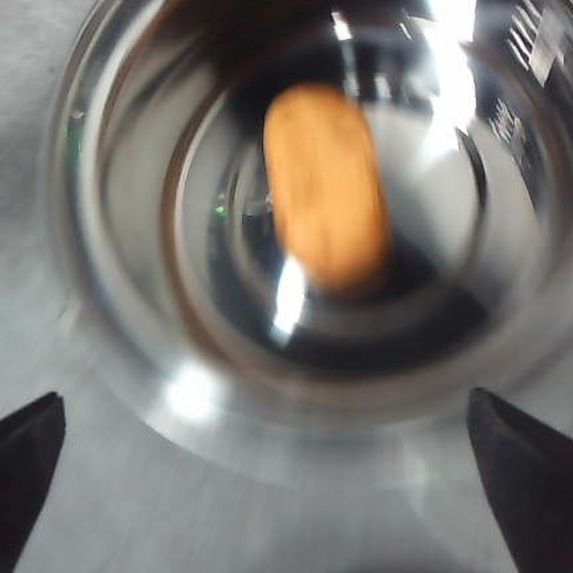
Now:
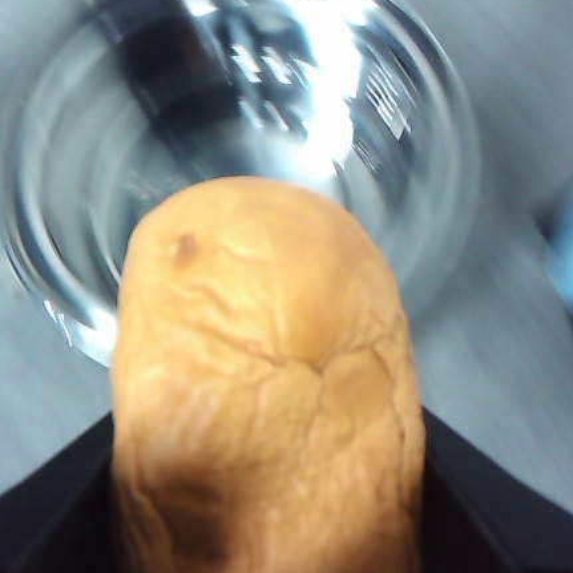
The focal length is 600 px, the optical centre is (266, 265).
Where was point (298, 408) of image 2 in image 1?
moved
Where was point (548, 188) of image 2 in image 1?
out of view
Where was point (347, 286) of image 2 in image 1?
moved
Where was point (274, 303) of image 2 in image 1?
moved
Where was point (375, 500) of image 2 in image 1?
moved
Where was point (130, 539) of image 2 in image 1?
on the gripper
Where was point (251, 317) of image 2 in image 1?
moved
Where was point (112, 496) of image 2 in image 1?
on the gripper
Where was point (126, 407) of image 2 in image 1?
moved
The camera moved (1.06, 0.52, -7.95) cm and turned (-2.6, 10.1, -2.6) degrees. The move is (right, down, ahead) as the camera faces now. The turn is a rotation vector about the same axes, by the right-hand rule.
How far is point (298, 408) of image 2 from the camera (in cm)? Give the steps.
Match in image 1: it moved, so can't triangulate
Depth ~ 8.8 cm
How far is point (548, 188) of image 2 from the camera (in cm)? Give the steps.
Match in image 1: out of view, so can't triangulate
Depth ~ 41.9 cm
